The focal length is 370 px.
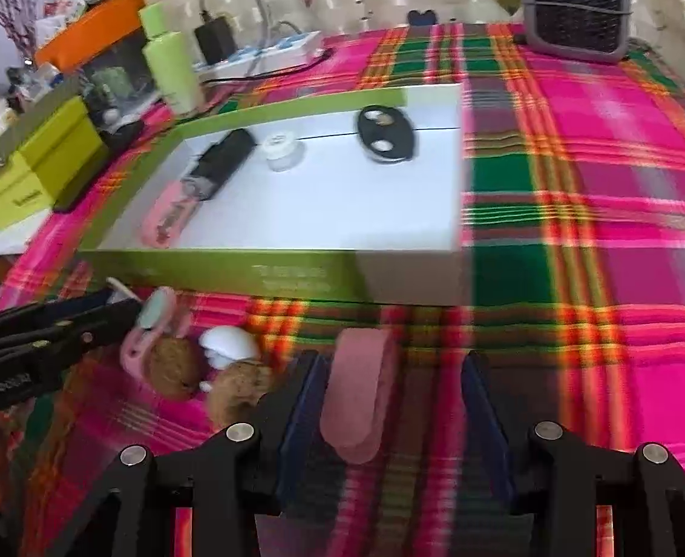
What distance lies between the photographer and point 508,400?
84 mm

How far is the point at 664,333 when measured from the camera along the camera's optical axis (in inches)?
4.39

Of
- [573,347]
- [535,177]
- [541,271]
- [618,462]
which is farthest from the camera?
[535,177]

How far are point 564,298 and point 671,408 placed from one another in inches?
2.68

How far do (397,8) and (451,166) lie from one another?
400 millimetres

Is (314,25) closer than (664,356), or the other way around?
(664,356)

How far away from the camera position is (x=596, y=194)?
0.549 ft

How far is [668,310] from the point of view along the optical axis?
0.116 metres

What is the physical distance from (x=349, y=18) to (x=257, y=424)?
0.583 m

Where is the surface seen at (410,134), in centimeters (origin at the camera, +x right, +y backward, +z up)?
(4.0, -21.0, 8.7)

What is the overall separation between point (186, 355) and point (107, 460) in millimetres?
80

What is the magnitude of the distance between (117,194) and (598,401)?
1.023ft

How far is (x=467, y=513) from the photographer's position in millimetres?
102

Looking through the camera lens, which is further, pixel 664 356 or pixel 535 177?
pixel 535 177

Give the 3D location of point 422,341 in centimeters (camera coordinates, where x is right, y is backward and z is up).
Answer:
(3.2, -14.7, -2.6)

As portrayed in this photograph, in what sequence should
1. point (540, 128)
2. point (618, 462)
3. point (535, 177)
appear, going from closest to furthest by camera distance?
point (618, 462)
point (535, 177)
point (540, 128)

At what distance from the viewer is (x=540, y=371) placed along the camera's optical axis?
124 mm

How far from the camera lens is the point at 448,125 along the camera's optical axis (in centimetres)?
22.7

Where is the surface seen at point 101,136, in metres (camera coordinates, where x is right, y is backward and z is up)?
(-0.404, -0.485, 0.223)

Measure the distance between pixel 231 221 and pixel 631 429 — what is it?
0.239 metres

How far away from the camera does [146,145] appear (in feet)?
1.254

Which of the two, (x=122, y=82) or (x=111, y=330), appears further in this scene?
(x=122, y=82)

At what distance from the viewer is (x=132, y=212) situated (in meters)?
0.252
